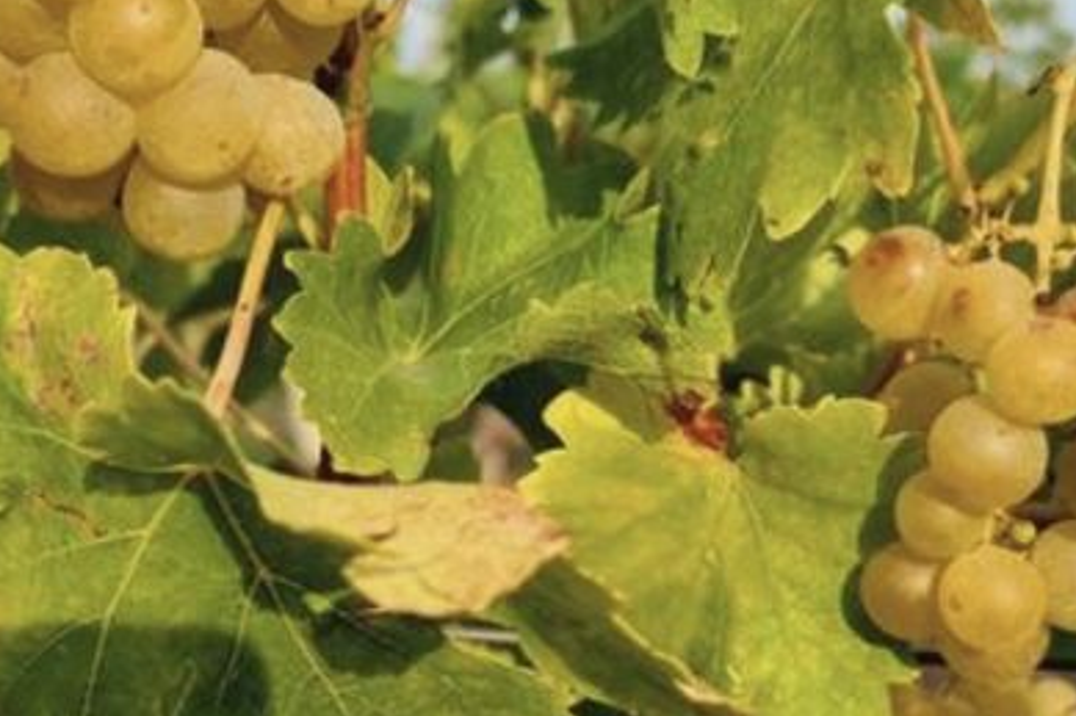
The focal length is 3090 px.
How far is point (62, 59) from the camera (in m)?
0.407
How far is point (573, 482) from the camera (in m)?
0.418
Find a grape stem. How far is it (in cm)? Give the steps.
Position in the image: (244, 311)
Opposite edges: (214, 418), (277, 200)
Size in the image = √((277 − 214)² + (418 − 200)²) = 227 px
Physical size ≈ 3.0 cm
Distance = focal length × physical size / size in the image = 3090 × 3.0 / 227 = 40.8 cm
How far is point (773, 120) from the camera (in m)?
0.419
